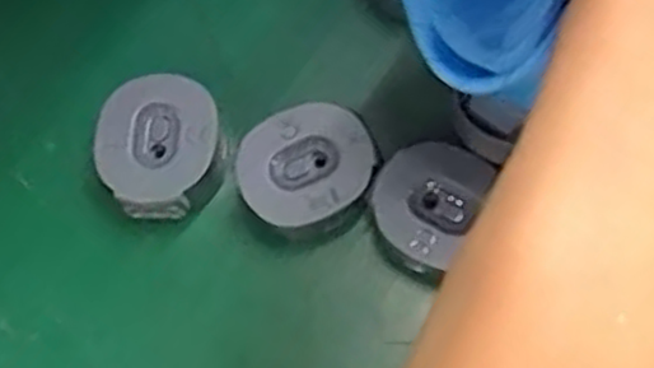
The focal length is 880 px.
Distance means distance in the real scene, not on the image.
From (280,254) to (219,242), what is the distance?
0.014 meters

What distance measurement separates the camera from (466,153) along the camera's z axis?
0.179 m

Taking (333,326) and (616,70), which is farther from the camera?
(333,326)

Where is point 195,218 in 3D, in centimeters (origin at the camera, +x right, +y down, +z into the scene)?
(-2.8, 0.7, 19.6)

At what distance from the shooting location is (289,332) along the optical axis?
0.610 ft

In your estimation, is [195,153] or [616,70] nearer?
[616,70]

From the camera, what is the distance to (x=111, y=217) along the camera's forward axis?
19.9 cm

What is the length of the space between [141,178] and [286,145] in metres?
0.030

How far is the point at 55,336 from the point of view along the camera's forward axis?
190 mm

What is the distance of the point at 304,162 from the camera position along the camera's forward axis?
0.603ft

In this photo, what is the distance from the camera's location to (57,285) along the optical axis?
7.67 inches

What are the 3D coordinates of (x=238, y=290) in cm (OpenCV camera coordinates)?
(-1.8, 2.2, 19.0)

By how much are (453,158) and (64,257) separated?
86 mm

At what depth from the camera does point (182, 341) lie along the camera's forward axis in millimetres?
188

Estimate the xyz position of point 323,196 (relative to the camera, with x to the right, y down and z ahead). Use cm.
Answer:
(-0.1, 0.3, 17.9)

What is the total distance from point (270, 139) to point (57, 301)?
0.056m

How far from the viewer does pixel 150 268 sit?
7.66 inches

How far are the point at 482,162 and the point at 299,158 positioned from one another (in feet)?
0.124

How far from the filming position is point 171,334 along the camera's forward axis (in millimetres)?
189

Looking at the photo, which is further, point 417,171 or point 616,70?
point 417,171

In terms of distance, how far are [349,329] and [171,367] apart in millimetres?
37
